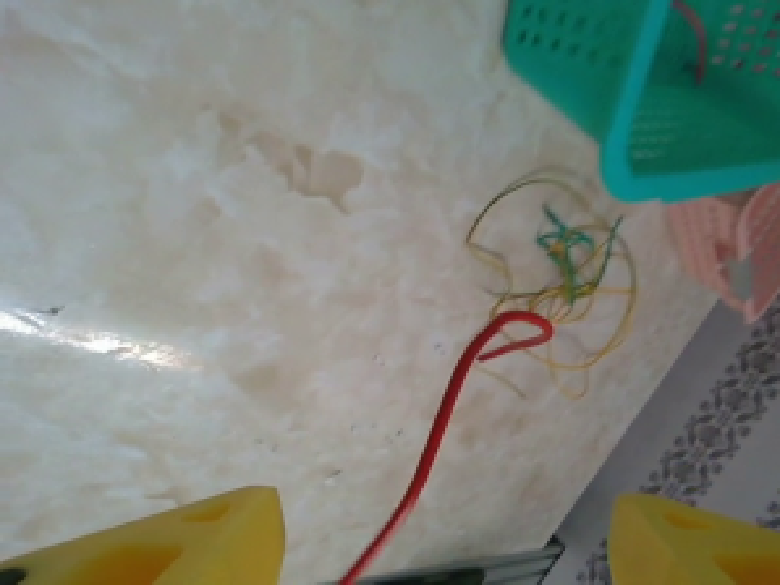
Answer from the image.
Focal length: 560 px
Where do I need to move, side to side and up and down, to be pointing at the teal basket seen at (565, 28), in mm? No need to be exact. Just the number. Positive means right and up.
51, 79

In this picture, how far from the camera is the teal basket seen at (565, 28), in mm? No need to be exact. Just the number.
242

